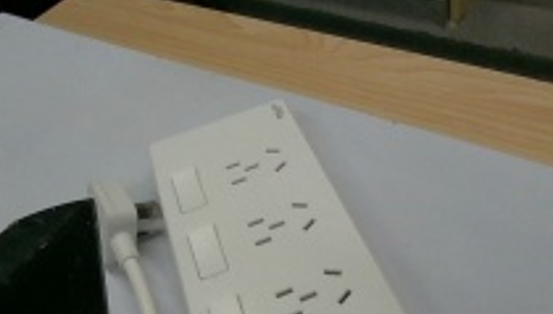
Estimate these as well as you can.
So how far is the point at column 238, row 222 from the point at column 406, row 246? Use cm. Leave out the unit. 8.5
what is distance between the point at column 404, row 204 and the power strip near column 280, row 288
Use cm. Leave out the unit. 9.1
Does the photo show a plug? yes
